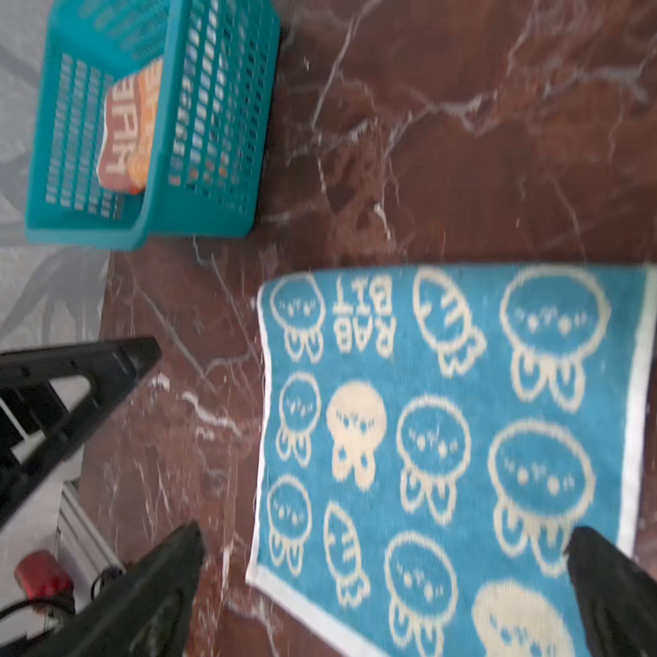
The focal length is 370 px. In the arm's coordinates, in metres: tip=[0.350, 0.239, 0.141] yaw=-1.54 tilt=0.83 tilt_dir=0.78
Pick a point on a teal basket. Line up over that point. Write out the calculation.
Teal basket: pixel (215, 39)
Where the gripper would land: (518, 453)
Gap right in the image ≈ -0.190 m
Gap up in the image ≈ 0.275 m
Image right, in the arm's axes = (cos(yaw), sin(yaw)) = (cos(-1.54), sin(-1.54)) = (0.031, -1.000)
Image up, in the arm's axes = (-sin(yaw), cos(yaw)) = (1.000, 0.031)
Move = gap right · image right + gap up · image up = -0.190 · (0.031, -1.000) + 0.275 · (1.000, 0.031) = (0.269, 0.199) m
Target = tip + move = (0.350, 0.239) + (0.269, 0.199) = (0.619, 0.438) m
Length of the move = √(0.269² + 0.199²) = 0.335 m
Lined up to begin with (within 0.02 m)? 0.335 ≥ 0.02, so no
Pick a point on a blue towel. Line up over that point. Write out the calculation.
Blue towel: pixel (453, 430)
Where the gripper would land: (518, 453)
Gap right in the image ≈ -0.037 m
Gap up in the image ≈ 0.009 m
Image right, in the arm's axes = (cos(yaw), sin(yaw)) = (cos(-1.54), sin(-1.54)) = (0.031, -1.000)
Image up, in the arm's axes = (-sin(yaw), cos(yaw)) = (1.000, 0.031)
Move = gap right · image right + gap up · image up = -0.037 · (0.031, -1.000) + 0.009 · (1.000, 0.031) = (0.008, 0.037) m
Target = tip + move = (0.350, 0.239) + (0.008, 0.037) = (0.358, 0.276) m
Length of the move = √(0.008² + 0.037²) = 0.038 m
Lined up to begin with (within 0.02 m)? 0.038 ≥ 0.02, so no
